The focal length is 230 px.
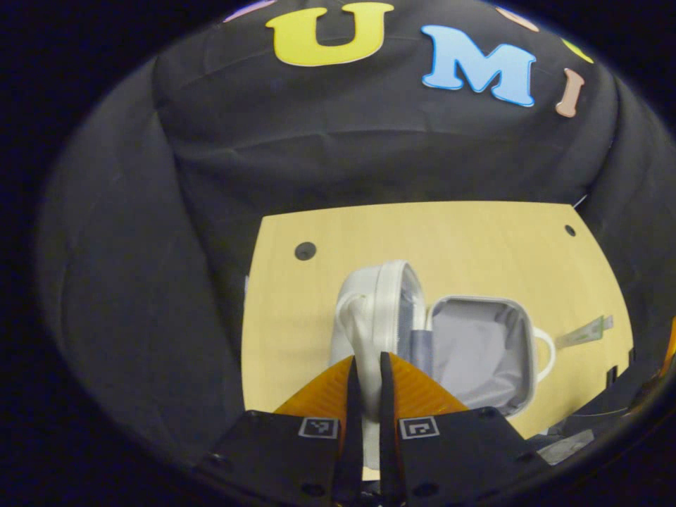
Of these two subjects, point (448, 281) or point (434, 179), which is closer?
point (448, 281)

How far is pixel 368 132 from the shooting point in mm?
636

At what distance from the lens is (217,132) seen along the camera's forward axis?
1.998 feet

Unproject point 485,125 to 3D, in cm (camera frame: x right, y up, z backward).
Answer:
(51.3, 54.4, -55.2)

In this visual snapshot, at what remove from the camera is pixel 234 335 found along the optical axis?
840 millimetres

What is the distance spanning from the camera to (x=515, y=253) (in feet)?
1.75

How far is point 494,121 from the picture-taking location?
52.8 cm

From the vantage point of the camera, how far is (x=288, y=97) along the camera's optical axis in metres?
0.53

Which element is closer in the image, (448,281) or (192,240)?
(448,281)

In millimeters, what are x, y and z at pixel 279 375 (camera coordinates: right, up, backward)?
(-153, -326, -447)

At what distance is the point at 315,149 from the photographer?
693 millimetres

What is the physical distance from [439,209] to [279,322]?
0.63 metres

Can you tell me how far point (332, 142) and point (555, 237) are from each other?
0.91 m

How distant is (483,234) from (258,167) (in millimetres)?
834

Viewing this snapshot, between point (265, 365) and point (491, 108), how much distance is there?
1154mm

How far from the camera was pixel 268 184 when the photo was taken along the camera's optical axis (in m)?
0.81

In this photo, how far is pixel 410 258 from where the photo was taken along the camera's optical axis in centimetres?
58.6

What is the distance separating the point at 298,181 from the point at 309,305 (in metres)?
0.53

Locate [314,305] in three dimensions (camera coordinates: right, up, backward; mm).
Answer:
(-62, -148, -549)

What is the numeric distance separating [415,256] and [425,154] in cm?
44.5

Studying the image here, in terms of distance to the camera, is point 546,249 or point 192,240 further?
point 192,240
